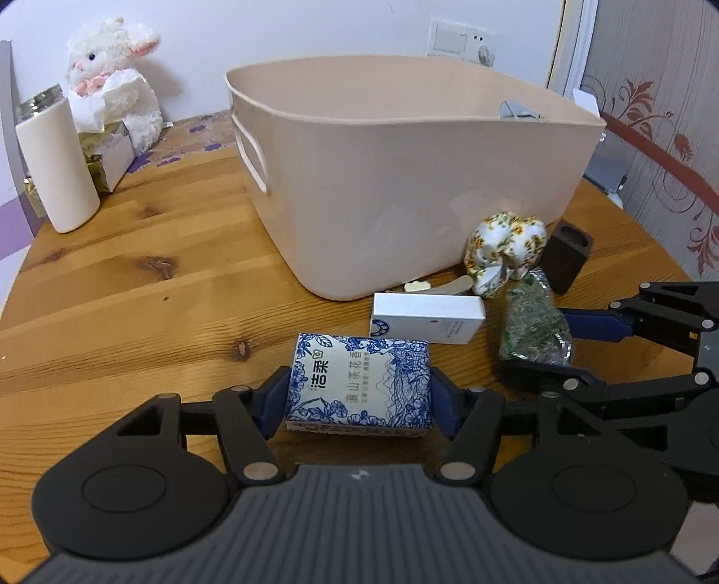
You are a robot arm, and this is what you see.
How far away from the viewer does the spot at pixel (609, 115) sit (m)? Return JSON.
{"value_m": 0.570}
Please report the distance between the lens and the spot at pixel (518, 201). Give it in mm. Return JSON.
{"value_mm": 199}
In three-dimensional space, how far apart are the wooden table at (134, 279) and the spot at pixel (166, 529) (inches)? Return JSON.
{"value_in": 8.9}
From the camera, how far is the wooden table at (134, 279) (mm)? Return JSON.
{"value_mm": 211}
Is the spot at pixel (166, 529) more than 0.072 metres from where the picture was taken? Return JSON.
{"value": false}
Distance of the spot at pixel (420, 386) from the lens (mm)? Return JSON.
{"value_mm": 136}
